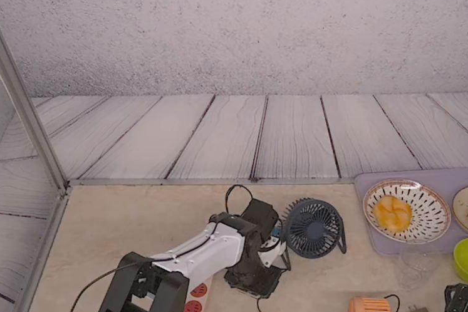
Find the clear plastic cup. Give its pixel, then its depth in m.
(416, 264), 1.038 m
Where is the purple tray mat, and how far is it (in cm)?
(452, 182), 122.0 cm
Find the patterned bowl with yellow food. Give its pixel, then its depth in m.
(406, 211), 1.122 m
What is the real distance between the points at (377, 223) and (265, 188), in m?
0.300
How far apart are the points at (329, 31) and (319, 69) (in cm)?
9.1
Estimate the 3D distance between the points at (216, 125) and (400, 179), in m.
0.480
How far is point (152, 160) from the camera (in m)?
1.235
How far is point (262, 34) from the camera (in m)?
0.973
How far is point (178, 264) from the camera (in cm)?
61.5
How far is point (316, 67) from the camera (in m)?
1.024
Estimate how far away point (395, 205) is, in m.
1.133
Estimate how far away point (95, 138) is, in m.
1.172
